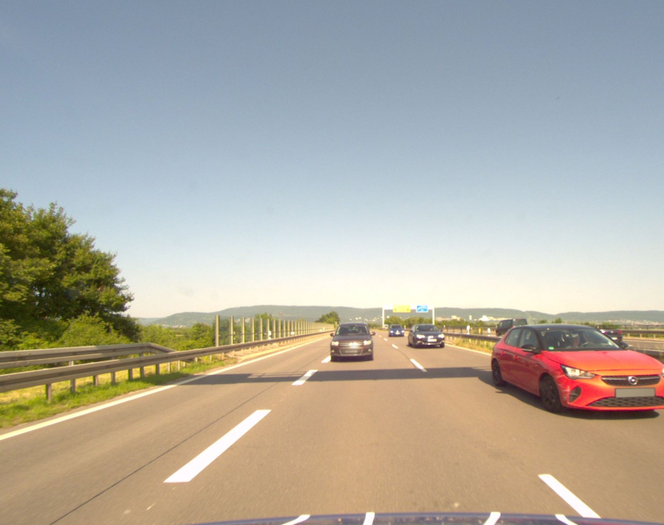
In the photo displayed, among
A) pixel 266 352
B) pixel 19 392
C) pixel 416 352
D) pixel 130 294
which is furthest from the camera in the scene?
pixel 130 294

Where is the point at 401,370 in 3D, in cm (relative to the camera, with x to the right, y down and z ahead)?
(242, 370, 1213)

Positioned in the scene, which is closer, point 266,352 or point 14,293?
point 14,293

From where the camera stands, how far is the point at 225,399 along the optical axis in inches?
337

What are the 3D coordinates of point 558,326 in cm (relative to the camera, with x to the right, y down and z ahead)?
(2622, 725, 3952)

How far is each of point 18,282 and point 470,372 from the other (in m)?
16.8

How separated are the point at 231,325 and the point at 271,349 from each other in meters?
4.20

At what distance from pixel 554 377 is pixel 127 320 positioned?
23515 mm

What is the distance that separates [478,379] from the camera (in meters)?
9.58

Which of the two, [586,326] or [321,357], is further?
[586,326]

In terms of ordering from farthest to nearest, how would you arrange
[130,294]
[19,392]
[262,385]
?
[130,294] → [262,385] → [19,392]

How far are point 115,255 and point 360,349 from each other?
17.1 meters

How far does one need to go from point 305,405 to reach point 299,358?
38.3ft

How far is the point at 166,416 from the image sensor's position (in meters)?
7.17

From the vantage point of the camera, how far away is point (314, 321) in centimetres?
5493

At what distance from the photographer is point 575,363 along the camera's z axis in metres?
6.60

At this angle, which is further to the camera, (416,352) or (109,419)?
(416,352)

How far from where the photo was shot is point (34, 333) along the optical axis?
15.9 m

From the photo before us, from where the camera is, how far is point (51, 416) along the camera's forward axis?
7649 millimetres

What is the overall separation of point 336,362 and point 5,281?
486 inches

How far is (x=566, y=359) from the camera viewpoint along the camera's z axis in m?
6.74

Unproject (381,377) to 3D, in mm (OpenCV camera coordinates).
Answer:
(1570, 3557, 10959)

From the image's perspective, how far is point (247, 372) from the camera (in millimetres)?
13608
